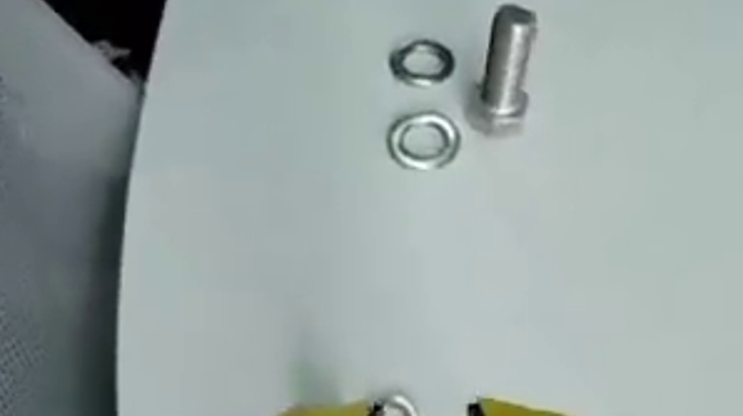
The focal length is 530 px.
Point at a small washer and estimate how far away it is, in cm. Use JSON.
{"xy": [432, 123], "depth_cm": 26.6}
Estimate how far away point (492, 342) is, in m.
0.203
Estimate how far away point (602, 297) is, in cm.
21.3
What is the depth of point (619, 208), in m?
0.239
